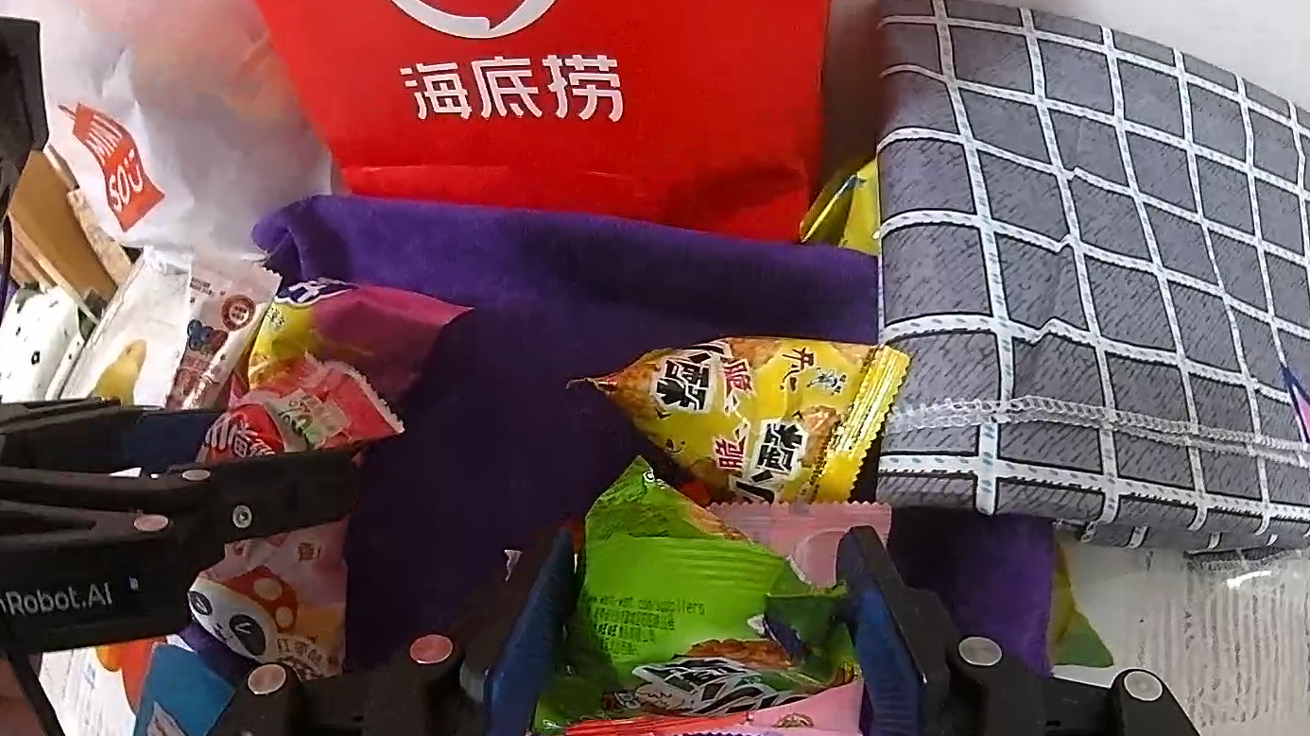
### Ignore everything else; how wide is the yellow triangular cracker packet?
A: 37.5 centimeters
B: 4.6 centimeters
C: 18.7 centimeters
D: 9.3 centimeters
B: 4.6 centimeters

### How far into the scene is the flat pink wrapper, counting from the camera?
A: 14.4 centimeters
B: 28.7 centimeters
A: 14.4 centimeters

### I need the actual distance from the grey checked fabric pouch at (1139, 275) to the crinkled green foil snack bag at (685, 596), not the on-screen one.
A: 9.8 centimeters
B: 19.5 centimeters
B: 19.5 centimeters

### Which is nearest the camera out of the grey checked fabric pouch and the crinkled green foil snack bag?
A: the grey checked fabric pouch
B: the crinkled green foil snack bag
B: the crinkled green foil snack bag

